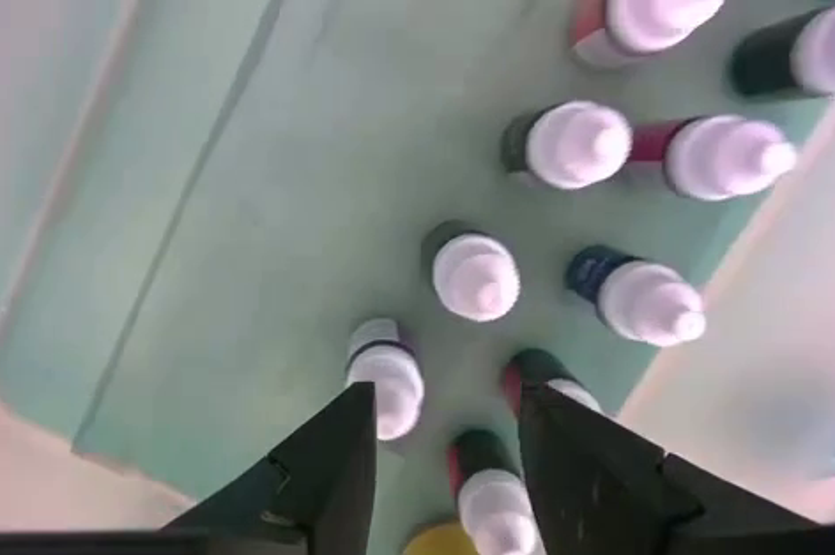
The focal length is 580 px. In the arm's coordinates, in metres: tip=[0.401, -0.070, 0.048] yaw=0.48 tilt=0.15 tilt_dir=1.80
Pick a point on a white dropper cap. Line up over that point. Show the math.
White dropper cap: pixel (474, 267)
Going straight down, the gripper lands at: (433, 339)
Gap right in the image ~ 0.004 m
Gap up in the image ~ 0.026 m
Image right, in the arm's axes = (cos(yaw), sin(yaw)) = (cos(0.48), sin(0.48)) = (0.887, 0.462)
Image up, in the arm's axes = (-sin(yaw), cos(yaw)) = (-0.462, 0.887)
Move = gap right * image right + gap up * image up = 0.004 * (0.887, 0.462) + 0.026 * (-0.462, 0.887) = (-0.008, 0.025) m
New position = tip + move = (0.401, -0.070) + (-0.008, 0.025) = (0.393, -0.045) m
Length of the move = sqrt((-0.008)**2 + 0.025**2) = 0.026 m
Lined up to begin with (within 0.02 m)? 0.026 >= 0.02, so no
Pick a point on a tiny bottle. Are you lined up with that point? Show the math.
Tiny bottle: pixel (566, 142)
Going straight down, the gripper lands at: (433, 339)
Gap right in the image ~ 0.023 m
Gap up in the image ~ 0.050 m
Image right, in the arm's axes = (cos(yaw), sin(yaw)) = (cos(0.48), sin(0.48)) = (0.887, 0.462)
Image up, in the arm's axes = (-sin(yaw), cos(yaw)) = (-0.462, 0.887)
Move = gap right * image right + gap up * image up = 0.023 * (0.887, 0.462) + 0.050 * (-0.462, 0.887) = (-0.003, 0.055) m
New position = tip + move = (0.401, -0.070) + (-0.003, 0.055) = (0.398, -0.015) m
Length of the move = sqrt((-0.003)**2 + 0.055**2) = 0.055 m
Lined up (within 0.02 m)? 0.055 >= 0.02, so no
